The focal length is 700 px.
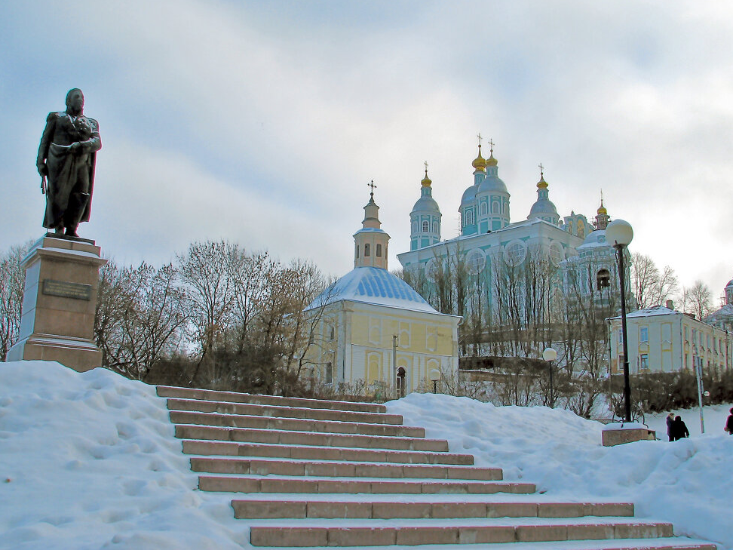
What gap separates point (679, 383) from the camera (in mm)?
35130

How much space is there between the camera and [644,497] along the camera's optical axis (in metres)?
8.14

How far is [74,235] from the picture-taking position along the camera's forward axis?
1041 cm

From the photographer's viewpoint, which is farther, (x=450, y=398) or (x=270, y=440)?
(x=450, y=398)

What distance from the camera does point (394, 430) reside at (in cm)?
939

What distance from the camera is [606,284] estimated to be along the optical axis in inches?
1609

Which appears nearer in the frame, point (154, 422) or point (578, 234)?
point (154, 422)

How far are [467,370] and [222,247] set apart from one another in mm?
20792

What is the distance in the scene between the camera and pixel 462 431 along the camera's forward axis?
10.1 metres

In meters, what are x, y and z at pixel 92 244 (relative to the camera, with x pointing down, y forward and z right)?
(-0.46, 10.34, -4.10)

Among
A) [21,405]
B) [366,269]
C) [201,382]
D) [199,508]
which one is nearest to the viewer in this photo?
[199,508]

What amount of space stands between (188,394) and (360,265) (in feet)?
130

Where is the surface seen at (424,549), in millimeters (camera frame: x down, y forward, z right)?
(2273, 5782, 483)

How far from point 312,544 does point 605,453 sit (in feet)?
17.8

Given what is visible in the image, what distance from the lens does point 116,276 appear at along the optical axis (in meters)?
32.7

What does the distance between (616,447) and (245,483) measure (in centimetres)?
548

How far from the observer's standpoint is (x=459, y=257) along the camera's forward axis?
67499 millimetres

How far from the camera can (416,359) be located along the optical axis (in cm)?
4364

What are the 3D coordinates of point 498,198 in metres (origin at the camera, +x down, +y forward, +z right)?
(-8.27, 75.28, 14.15)

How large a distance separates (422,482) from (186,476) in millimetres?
2592

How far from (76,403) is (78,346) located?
301cm

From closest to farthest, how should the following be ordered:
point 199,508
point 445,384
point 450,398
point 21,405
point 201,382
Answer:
point 199,508 < point 21,405 < point 450,398 < point 201,382 < point 445,384

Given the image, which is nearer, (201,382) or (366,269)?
(201,382)
